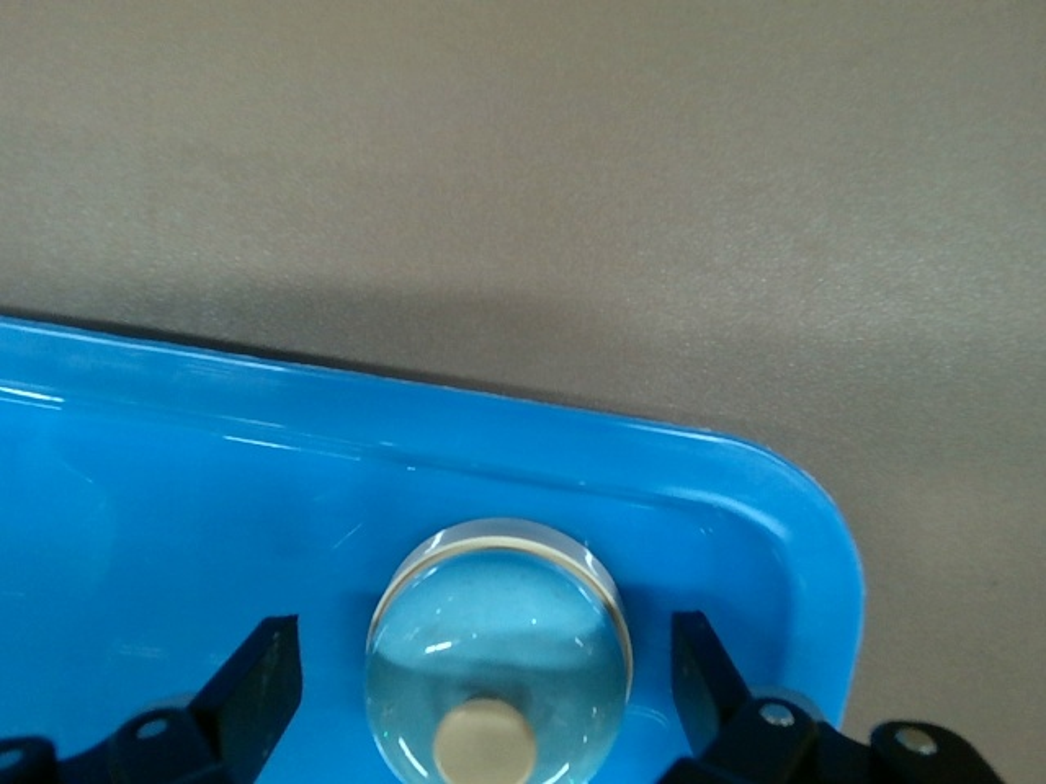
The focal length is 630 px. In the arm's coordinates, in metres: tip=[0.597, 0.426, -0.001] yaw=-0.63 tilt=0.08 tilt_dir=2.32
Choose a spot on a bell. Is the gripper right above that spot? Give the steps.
Bell: pixel (489, 696)
Spot straight below the gripper: (485, 624)
Offset right in the image ≈ 0.006 m
Offset up in the image ≈ 0.003 m
Image right, in the arm's axes = (cos(yaw), sin(yaw)) = (cos(-0.63), sin(-0.63)) = (0.808, -0.589)
Image up, in the arm's axes = (-sin(yaw), cos(yaw)) = (0.589, 0.808)
Move = offset right × image right + offset up × image up = 0.006 × (0.808, -0.589) + 0.003 × (0.589, 0.808) = (0.007, -0.001) m
Goal = tip + move = (0.597, 0.426) + (0.007, -0.001) = (0.604, 0.425) m
Distance to move = √(0.007² + (-0.001)²) = 0.007 m
Lined up (within 0.02 m)? 0.007 < 0.02, so yes
